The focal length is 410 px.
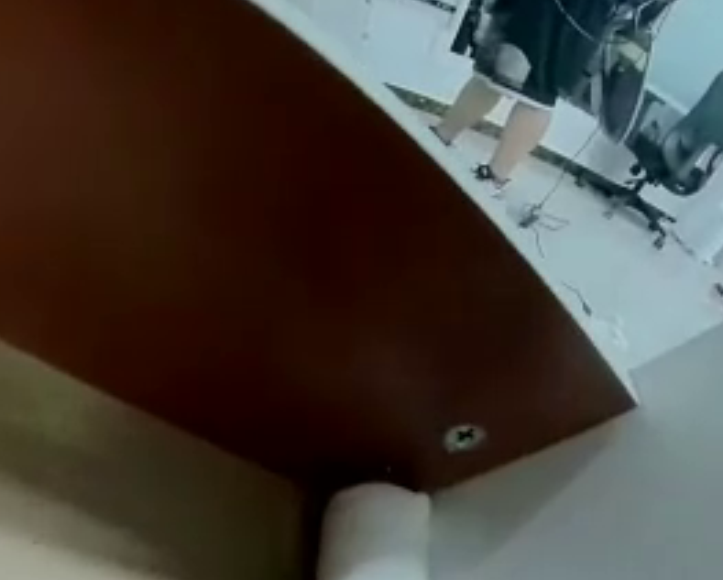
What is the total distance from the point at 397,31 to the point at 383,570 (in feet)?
8.84

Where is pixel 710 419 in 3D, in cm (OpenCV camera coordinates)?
(8.4, 2.6, 7.9)

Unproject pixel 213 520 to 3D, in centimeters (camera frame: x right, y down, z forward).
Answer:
(-4.4, 6.5, 10.3)

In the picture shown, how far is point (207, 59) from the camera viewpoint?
61mm

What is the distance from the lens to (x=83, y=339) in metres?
0.09

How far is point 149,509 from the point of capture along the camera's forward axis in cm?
9.4

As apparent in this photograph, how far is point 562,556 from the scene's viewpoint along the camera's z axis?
85 mm

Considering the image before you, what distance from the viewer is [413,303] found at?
0.09m

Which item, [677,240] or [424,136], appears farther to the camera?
[677,240]

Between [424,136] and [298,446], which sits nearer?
[424,136]

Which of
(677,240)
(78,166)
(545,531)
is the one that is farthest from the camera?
(677,240)

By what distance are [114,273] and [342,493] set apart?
8.5cm

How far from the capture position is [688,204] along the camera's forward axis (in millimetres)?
2730

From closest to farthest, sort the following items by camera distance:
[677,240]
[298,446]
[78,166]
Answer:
[78,166]
[298,446]
[677,240]

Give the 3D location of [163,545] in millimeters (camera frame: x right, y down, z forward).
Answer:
(-54, 66, 90)

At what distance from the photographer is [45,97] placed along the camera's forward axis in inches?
2.45

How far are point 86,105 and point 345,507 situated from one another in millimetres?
112

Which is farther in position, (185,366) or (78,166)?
(185,366)

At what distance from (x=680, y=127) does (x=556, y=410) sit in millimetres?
2705

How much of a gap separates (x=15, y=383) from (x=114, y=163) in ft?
0.22

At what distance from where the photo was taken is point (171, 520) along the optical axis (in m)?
0.10

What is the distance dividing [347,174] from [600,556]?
0.10 meters

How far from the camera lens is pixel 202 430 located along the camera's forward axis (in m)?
0.11
